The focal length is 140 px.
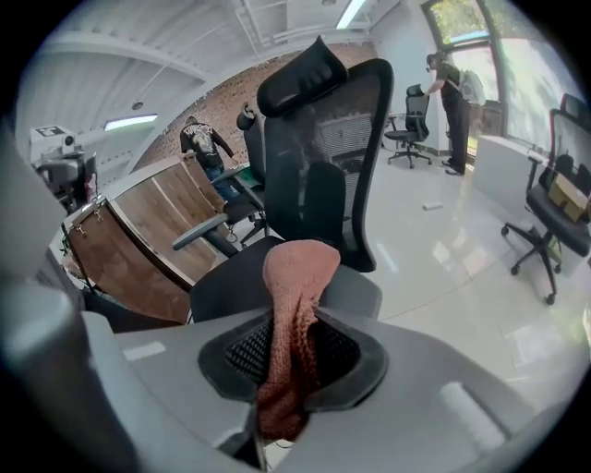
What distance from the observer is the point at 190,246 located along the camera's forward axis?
0.919 m

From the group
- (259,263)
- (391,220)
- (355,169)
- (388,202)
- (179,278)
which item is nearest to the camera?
(355,169)

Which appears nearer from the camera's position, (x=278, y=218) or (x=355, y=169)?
(x=355, y=169)

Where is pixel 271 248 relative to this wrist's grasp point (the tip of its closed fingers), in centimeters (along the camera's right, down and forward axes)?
(-10.3, -1.2, 47.1)

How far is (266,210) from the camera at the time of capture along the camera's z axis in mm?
595

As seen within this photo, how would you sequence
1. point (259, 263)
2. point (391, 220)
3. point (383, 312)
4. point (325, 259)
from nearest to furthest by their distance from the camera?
point (325, 259)
point (259, 263)
point (383, 312)
point (391, 220)

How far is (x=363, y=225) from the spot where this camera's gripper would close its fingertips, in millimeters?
260

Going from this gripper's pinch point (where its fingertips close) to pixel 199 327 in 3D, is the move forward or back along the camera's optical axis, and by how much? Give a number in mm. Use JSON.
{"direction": "back", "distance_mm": 51}

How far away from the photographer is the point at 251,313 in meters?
0.084

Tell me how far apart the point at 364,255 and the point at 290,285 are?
29.2 cm

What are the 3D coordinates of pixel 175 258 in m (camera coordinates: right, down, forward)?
(-0.829, 0.137, 0.771)

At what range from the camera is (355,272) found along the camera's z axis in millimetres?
155

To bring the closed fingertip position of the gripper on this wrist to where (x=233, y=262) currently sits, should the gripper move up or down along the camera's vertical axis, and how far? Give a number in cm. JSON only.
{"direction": "down", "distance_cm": 4.8}

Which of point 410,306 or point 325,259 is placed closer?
point 325,259

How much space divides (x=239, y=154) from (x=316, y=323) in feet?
11.591

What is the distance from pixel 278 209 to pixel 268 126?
1.160ft

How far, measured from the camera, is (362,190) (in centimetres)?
28.4

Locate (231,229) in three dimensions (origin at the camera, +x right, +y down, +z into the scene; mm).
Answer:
(-740, -97, 1479)

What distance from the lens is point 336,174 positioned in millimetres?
329

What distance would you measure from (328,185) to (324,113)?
20.4 centimetres

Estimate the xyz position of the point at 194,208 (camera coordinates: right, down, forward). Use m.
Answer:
(-0.882, -0.257, 1.025)

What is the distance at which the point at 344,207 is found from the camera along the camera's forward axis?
33.2 cm

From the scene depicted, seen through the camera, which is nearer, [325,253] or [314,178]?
[325,253]

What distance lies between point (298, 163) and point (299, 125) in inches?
5.02

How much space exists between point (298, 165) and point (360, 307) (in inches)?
16.62

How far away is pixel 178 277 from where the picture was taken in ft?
2.477

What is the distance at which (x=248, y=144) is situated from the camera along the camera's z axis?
3.546 feet
